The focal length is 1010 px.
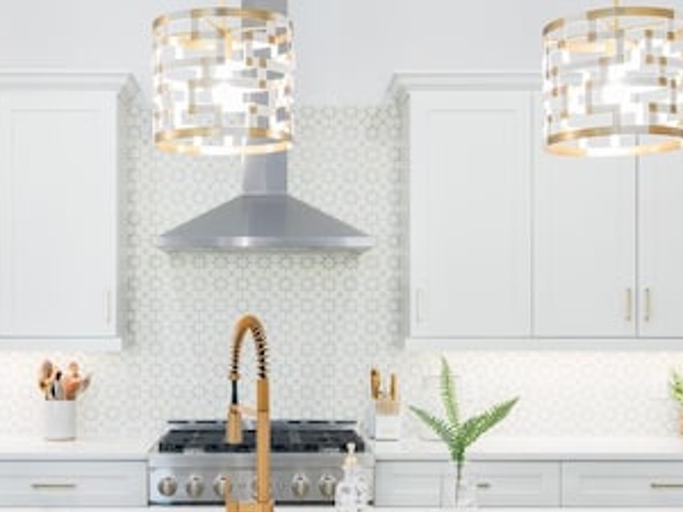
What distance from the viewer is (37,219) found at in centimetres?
402

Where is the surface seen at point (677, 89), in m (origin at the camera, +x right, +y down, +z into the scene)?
(0.69, -0.34, 2.17)

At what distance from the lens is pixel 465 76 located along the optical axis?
4.19 m

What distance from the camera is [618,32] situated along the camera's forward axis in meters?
2.15

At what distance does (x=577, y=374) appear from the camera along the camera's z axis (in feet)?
14.9

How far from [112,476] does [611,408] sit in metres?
2.21

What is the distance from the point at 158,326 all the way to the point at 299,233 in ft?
2.97

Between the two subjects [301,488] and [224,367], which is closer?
[301,488]

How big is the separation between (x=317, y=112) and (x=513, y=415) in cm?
161

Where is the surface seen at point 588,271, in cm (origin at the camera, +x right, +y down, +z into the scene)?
(99, 7, 418)

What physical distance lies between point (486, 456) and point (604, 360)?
95 centimetres

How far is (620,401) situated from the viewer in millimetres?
4543

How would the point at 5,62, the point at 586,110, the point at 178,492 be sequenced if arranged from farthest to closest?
the point at 5,62
the point at 178,492
the point at 586,110

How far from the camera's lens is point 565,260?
4181 millimetres

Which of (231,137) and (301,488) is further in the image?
(301,488)

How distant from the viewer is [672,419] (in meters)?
4.55

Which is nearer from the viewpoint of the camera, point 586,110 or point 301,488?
point 586,110

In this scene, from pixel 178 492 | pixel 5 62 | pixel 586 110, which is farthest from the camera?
pixel 5 62

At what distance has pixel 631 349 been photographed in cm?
419

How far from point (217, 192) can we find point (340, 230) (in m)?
0.74

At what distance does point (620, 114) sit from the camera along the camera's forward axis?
216cm

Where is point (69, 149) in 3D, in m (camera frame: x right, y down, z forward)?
(-1.10, -0.43, 4.06)

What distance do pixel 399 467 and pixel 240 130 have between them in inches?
82.8
